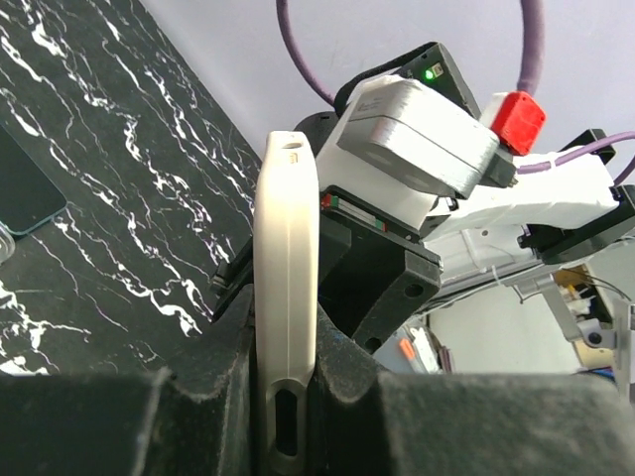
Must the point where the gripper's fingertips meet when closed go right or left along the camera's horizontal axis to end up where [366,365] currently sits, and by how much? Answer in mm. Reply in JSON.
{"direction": "right", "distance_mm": 22}

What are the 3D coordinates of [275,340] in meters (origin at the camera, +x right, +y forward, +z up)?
(-0.008, 0.083, -0.020)

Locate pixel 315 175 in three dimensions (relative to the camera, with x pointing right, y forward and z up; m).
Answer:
(-0.001, 0.085, 0.012)

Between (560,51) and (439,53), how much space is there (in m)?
0.525

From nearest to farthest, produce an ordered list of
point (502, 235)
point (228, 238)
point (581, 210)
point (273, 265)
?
point (273, 265) < point (581, 210) < point (502, 235) < point (228, 238)

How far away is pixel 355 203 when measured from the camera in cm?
18.8

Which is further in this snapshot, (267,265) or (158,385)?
(267,265)

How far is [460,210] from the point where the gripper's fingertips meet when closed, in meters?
0.232

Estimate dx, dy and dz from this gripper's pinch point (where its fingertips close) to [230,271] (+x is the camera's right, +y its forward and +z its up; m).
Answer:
(-0.033, 0.077, 0.001)

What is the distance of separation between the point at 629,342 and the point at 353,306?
0.716m

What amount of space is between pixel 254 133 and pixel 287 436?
0.725 m

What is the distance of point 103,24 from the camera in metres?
0.559

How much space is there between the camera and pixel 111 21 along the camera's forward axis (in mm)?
575

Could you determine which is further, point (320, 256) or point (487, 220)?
point (487, 220)

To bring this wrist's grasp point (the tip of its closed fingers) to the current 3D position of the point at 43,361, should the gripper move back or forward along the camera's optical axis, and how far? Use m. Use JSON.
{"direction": "forward", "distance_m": 0.183}

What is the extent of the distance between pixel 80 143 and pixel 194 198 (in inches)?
6.39

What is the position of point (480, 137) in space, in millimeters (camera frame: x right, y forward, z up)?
(54, 147, 33)

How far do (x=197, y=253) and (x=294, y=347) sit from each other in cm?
47.6

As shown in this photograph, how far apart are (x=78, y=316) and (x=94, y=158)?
18.4 centimetres

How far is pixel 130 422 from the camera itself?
0.031 m

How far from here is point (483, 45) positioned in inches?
25.30

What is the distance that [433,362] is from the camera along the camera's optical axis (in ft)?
3.450

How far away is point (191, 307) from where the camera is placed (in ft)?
1.613

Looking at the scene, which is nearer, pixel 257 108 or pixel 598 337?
pixel 257 108

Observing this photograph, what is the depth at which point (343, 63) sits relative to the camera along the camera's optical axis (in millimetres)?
691

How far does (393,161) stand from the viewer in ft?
0.510

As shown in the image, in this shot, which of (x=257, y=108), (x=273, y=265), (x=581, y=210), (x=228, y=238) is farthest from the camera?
(x=257, y=108)
